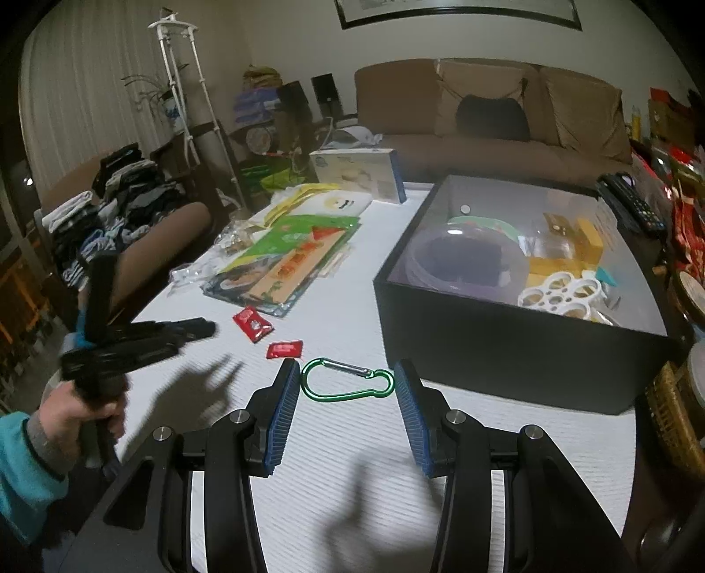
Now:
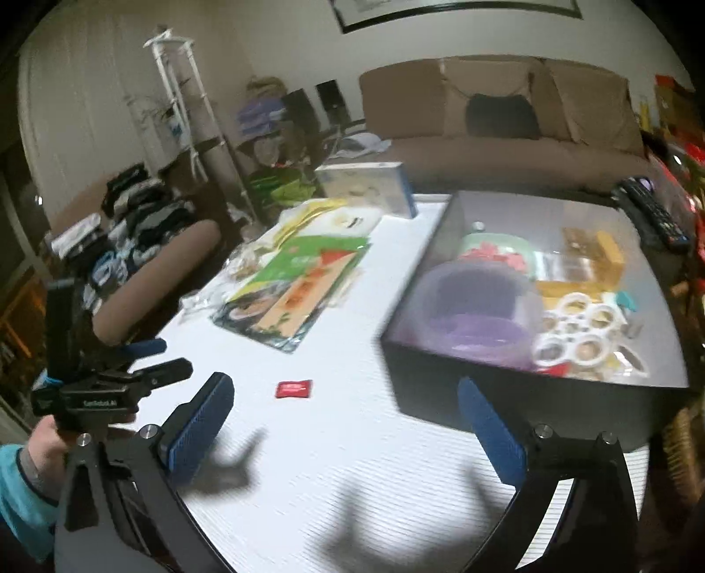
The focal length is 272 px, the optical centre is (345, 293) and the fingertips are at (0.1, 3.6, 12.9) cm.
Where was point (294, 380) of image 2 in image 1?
[285, 341]
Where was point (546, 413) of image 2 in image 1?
[538, 358]
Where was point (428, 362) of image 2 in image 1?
[422, 299]
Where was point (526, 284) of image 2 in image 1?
[511, 247]
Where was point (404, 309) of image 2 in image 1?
[398, 259]
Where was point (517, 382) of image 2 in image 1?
[508, 318]
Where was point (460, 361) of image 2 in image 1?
[452, 296]
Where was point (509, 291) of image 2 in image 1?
[495, 252]
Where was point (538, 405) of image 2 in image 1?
[530, 347]
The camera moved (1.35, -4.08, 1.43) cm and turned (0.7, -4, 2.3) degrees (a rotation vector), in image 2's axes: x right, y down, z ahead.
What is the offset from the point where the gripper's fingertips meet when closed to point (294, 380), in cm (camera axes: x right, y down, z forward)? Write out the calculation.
Match in image 1: (285, 341)
Lens distortion: too large to triangulate
Depth ≈ 32.4 cm
Right of the camera ≈ -6.4 cm
Down from the camera ≈ 10.9 cm
From the fingertips = (right, down, depth) - fingertips = (-6.4, 10.9, 32.4) - (0.1, 3.6, 12.9) = (-6.5, 7.3, 19.5) cm
Is that point where the fingertips would close? no
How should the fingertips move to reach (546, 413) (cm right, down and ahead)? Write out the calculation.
Match in image 1: (538, 358)
Lens distortion: too large to triangulate
Depth ≈ 13.9 cm
Right of the camera ≈ 14.2 cm
Down from the camera ≈ 8.5 cm
From the fingertips = (right, down, depth) - fingertips = (14.2, 8.5, 13.9) - (0.1, 3.6, 12.9) = (14.1, 4.9, 1.0) cm
Is that point where the fingertips would close? no
